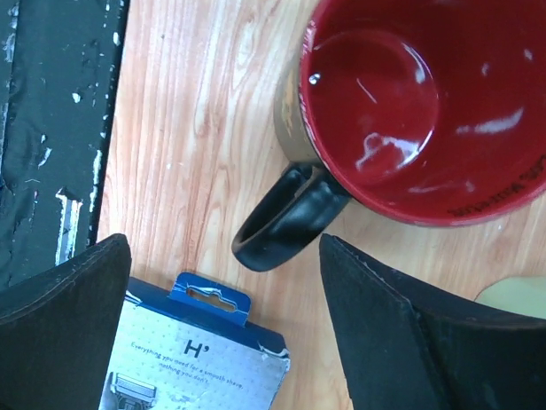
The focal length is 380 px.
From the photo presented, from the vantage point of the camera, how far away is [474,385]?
65 mm

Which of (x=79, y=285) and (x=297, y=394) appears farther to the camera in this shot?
(x=297, y=394)

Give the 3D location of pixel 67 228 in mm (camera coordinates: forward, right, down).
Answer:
(235, -135, 16)

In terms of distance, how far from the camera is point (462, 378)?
67 mm

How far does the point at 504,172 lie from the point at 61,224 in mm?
241

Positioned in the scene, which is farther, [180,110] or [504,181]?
[180,110]

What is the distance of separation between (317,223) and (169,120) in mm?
135

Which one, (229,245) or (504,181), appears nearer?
(504,181)

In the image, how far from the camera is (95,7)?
21.8cm

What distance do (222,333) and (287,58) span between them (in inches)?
6.72

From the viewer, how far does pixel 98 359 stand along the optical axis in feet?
0.367

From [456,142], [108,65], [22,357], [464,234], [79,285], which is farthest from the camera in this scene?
[464,234]

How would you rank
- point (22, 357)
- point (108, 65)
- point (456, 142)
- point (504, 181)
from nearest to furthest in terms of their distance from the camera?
point (22, 357)
point (504, 181)
point (456, 142)
point (108, 65)

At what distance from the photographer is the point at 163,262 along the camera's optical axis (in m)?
0.246

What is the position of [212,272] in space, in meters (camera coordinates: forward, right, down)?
(0.250, -0.041, 0.045)

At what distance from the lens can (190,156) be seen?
0.781 ft

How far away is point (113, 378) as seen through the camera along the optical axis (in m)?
0.221

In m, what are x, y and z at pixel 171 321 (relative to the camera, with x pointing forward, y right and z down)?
(0.218, -0.060, 0.068)

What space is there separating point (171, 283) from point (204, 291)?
0.085 feet

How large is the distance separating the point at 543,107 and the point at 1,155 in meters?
0.281

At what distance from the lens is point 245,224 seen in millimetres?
172

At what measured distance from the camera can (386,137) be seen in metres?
0.234
